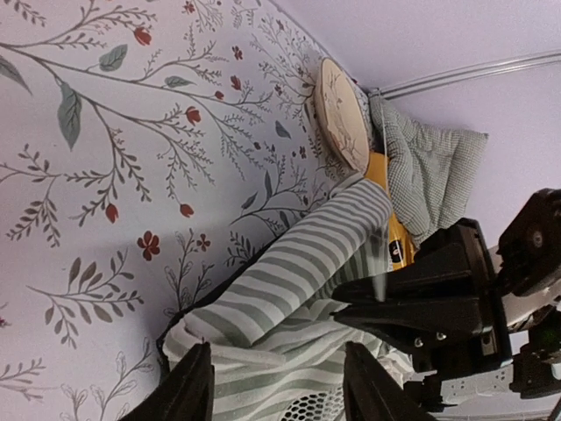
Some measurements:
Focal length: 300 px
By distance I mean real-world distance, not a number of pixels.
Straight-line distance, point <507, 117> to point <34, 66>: 37 inches.
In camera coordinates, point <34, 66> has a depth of 4 inches.
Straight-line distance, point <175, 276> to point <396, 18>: 22 inches.
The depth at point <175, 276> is 7 inches.
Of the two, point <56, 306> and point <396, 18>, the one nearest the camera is point <56, 306>.
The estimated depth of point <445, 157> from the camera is 27 inches.
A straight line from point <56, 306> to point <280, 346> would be 5 inches long.
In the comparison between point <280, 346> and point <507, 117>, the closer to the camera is point <280, 346>.
